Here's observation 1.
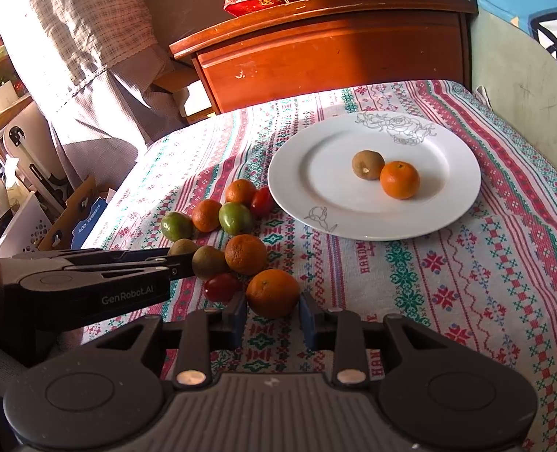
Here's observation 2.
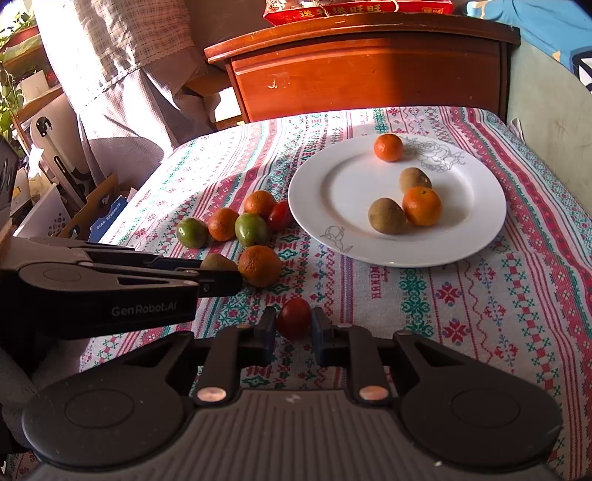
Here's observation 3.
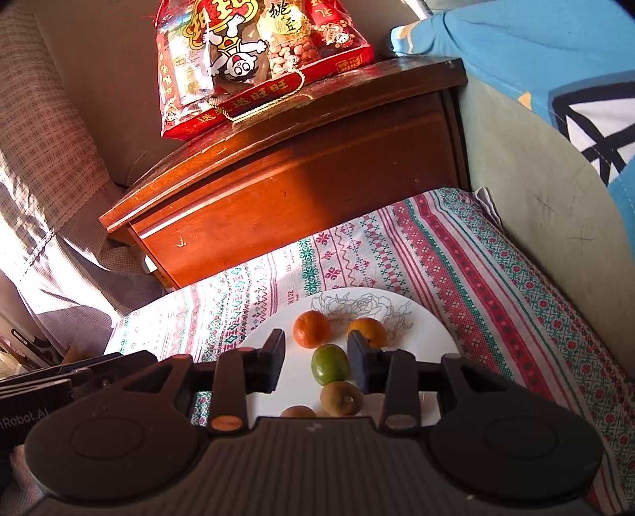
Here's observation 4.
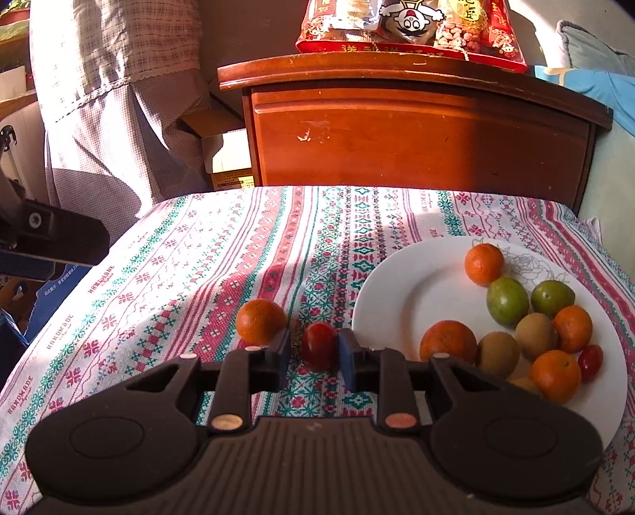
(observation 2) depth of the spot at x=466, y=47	0.26 meters
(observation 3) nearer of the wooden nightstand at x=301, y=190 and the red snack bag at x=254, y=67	the wooden nightstand
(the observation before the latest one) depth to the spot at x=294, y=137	0.29 meters
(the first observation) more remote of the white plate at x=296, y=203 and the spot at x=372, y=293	the white plate at x=296, y=203
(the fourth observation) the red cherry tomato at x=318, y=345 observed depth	0.14 meters
